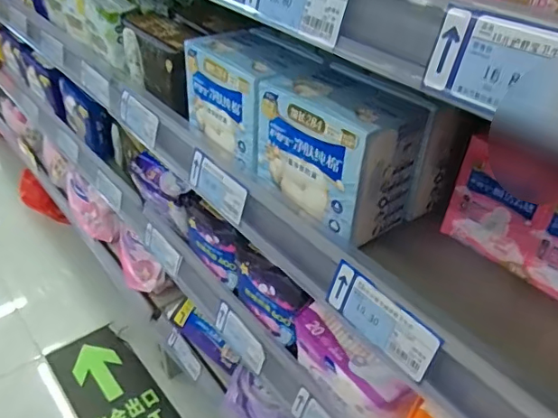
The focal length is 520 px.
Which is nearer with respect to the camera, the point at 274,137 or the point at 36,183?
the point at 274,137

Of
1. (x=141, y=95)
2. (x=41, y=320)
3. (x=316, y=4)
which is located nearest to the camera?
(x=316, y=4)

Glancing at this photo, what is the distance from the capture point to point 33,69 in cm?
105.5

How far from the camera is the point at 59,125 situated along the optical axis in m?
1.023

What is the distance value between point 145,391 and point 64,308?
0.448 metres

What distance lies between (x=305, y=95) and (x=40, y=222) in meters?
1.216

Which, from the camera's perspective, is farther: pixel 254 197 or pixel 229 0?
pixel 254 197

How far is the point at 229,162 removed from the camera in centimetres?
49.6

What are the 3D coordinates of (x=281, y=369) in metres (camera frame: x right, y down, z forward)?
(0.002, 0.173, 0.560)

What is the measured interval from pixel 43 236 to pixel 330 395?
3.740 feet

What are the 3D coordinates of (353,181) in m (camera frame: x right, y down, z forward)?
(0.054, -0.020, 0.376)

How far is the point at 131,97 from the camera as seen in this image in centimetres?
63.1

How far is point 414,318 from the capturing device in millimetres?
347

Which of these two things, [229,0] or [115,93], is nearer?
[229,0]

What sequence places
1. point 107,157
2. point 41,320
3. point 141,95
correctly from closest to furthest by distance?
point 141,95 → point 107,157 → point 41,320

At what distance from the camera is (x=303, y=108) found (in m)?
0.391

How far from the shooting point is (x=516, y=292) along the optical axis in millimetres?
416

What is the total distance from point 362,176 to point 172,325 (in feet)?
1.931

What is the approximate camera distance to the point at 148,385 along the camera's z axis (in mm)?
988

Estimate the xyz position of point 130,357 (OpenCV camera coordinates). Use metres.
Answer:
(-0.300, 0.300, 1.051)

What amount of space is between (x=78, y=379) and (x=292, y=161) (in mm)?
787

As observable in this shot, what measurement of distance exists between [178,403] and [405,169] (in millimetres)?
724

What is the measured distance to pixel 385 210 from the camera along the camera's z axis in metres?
0.417
